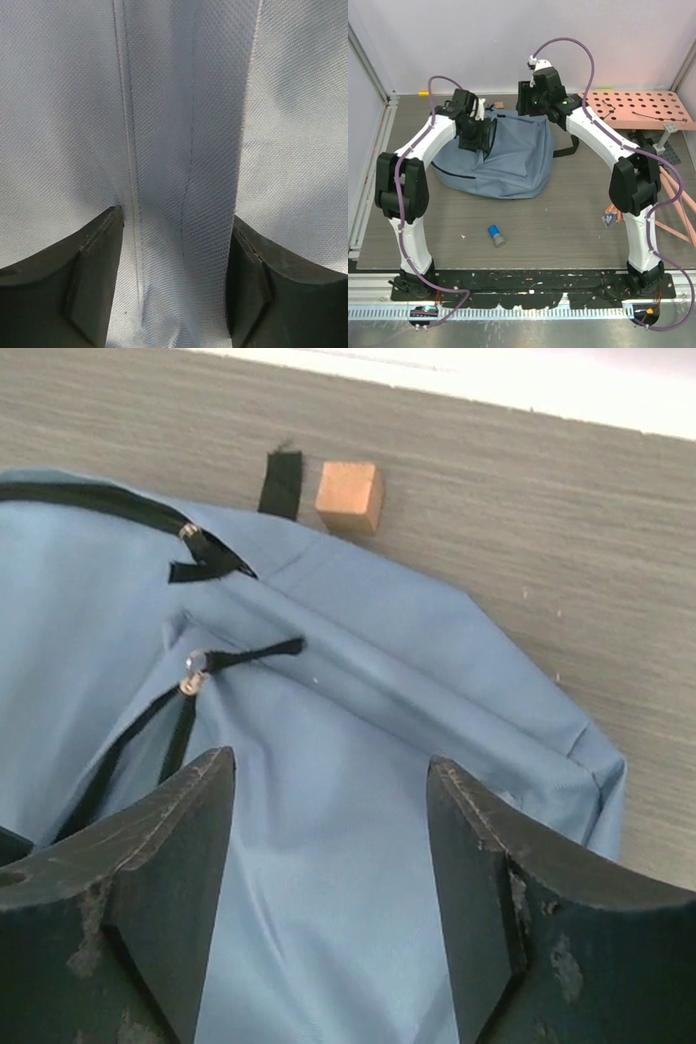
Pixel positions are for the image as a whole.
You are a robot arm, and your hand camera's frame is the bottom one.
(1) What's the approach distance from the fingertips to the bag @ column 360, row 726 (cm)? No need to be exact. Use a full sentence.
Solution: Ignoring sideways offset, the bag @ column 360, row 726 is ahead of the fingertips along the approach axis by 8 cm.
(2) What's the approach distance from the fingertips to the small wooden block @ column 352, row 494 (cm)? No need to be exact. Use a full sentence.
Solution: Ignoring sideways offset, the small wooden block @ column 352, row 494 is ahead of the fingertips along the approach axis by 23 cm.
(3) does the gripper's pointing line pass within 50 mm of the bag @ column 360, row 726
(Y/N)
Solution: N
